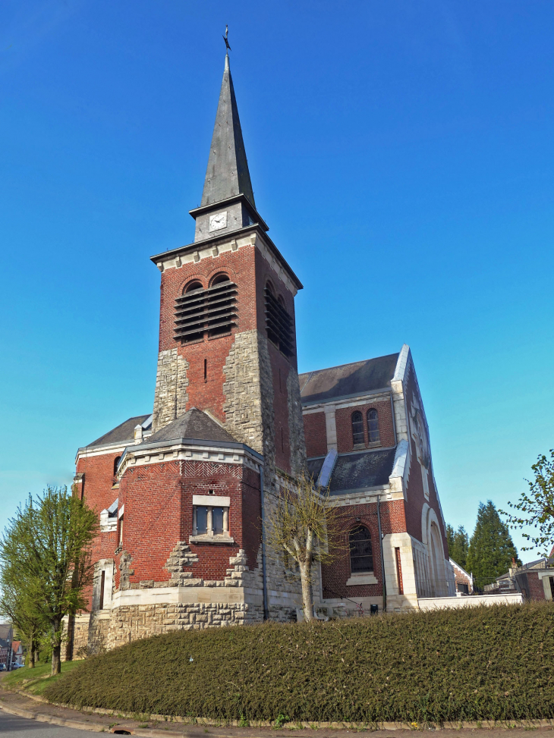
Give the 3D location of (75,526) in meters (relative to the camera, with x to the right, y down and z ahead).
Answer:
(-7.73, 6.05, 22.89)

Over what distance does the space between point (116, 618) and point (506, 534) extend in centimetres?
6009

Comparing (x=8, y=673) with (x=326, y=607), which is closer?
(x=326, y=607)

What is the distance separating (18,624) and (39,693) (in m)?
13.4

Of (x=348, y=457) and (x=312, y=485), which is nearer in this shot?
(x=312, y=485)

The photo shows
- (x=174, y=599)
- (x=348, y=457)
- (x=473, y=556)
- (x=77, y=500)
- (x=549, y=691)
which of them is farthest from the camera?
(x=473, y=556)

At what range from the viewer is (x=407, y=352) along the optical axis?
35.8m

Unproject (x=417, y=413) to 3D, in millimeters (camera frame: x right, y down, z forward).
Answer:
(8267, 2644, 35250)

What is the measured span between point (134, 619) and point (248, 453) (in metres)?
6.41

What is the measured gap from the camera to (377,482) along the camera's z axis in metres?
27.9

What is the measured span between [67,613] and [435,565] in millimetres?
18452

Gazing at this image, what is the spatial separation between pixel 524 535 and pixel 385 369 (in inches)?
665

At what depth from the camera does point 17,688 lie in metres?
21.8

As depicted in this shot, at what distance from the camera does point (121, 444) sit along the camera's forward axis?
3331cm

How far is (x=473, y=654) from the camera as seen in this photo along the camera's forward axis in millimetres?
11641

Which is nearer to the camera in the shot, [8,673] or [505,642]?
[505,642]

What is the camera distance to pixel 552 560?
148ft

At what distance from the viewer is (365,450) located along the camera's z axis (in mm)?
31922

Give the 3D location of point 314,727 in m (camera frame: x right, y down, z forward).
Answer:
(0.72, 6.82, 11.38)

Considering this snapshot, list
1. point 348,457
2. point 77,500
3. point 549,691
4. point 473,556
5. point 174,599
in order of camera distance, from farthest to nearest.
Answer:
1. point 473,556
2. point 348,457
3. point 77,500
4. point 174,599
5. point 549,691

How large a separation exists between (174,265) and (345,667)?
2036 cm

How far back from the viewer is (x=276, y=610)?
2111cm

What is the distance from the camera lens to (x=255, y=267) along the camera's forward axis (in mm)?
25984
